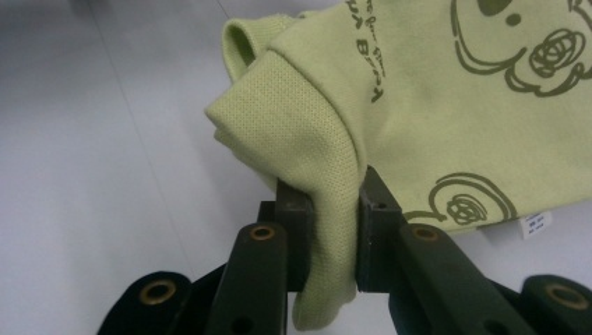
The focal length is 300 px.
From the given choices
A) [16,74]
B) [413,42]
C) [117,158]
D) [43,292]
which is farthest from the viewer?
[16,74]

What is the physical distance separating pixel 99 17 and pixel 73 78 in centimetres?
5.9

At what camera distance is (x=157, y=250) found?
0.167 metres

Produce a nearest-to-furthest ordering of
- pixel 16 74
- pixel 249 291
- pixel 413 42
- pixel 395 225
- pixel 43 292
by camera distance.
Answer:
pixel 249 291 → pixel 395 225 → pixel 413 42 → pixel 43 292 → pixel 16 74

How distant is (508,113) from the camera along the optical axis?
0.100m

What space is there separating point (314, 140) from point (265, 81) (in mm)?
19

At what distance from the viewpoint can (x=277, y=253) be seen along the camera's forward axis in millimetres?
64

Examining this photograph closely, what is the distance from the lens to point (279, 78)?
7.6 cm

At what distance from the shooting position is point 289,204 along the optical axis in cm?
8.0

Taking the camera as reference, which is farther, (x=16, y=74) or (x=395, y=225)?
(x=16, y=74)

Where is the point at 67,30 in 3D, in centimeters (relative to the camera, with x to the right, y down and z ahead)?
(-17.5, -10.6, 23.2)

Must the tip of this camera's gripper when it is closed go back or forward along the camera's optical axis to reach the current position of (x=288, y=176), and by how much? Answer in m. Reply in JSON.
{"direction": "back", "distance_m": 0.027}

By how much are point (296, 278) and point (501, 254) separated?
0.461 feet

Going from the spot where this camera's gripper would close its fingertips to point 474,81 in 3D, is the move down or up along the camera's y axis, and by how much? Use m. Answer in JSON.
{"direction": "up", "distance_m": 0.036}

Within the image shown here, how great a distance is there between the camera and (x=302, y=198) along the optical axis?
8.3 centimetres

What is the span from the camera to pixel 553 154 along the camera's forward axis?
9.5cm

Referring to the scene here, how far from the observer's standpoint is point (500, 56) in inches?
3.94

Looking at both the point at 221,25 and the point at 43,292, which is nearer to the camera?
the point at 43,292

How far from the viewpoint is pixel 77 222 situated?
0.571ft

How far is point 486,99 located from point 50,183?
231 millimetres

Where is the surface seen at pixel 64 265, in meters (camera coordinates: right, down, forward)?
(-0.126, 0.054, 0.165)

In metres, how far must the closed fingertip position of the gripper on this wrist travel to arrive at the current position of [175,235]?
0.101

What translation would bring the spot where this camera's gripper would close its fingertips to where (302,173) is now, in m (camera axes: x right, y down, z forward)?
(-0.007, -0.005, -0.029)

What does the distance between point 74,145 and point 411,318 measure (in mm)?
216

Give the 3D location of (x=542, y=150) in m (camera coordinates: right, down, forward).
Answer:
(0.079, -0.005, 0.096)

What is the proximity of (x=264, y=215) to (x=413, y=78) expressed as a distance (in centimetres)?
7.3

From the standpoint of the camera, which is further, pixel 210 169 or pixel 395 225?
pixel 210 169
